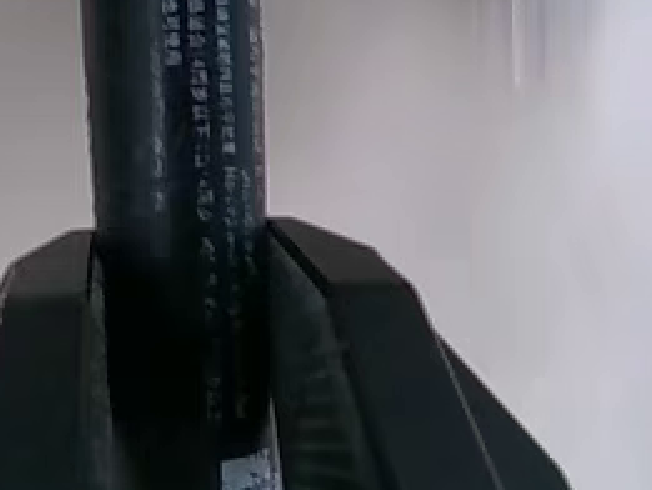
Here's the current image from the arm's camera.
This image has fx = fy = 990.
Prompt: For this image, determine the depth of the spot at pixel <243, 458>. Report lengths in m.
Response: 0.091 meters.

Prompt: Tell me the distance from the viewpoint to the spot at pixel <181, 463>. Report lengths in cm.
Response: 8.9 centimeters.

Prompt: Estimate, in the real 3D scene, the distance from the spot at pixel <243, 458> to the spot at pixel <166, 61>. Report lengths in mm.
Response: 37 millimeters.

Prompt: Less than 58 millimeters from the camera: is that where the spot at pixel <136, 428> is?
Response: No.

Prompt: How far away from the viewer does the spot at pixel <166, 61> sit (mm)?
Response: 86 millimeters.

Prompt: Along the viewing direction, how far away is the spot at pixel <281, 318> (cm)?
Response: 9.0 centimeters.

